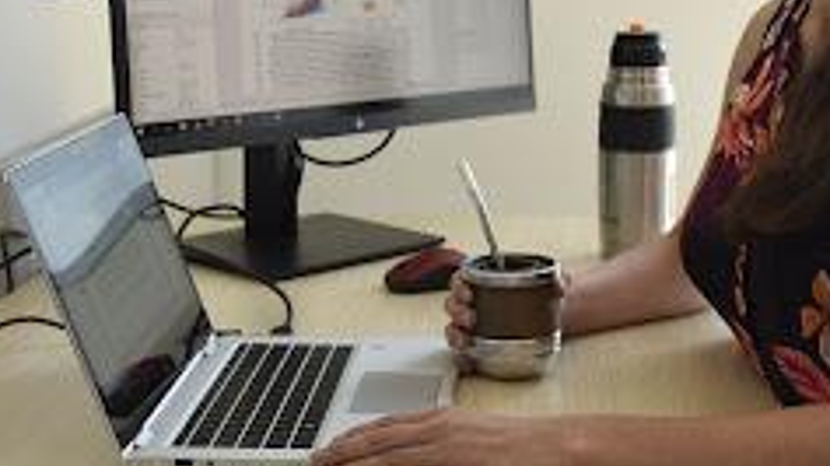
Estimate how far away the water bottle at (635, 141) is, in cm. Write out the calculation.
Edge pixels: (637, 23), (635, 246)
Real size ≈ 25.5 cm
Size in pixels = sqrt((637 - 635)^2 + (246 - 23)^2) = 223 px
Focal length ≈ 1480 px
Distance from the camera = focal length * real size / size in pixels = 1480 * 25.5 / 223 = 169.2 cm
